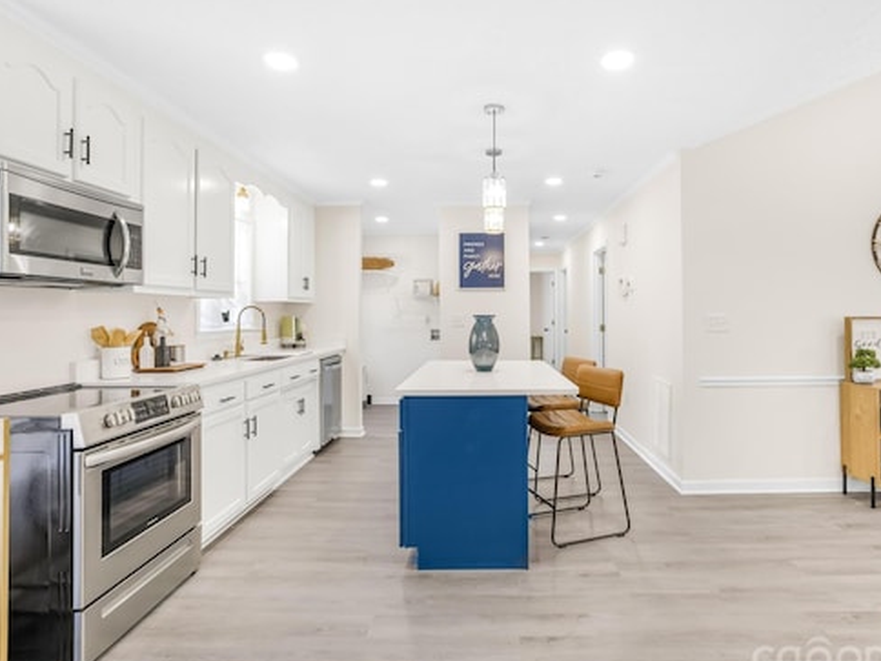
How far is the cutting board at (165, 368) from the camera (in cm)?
312.6
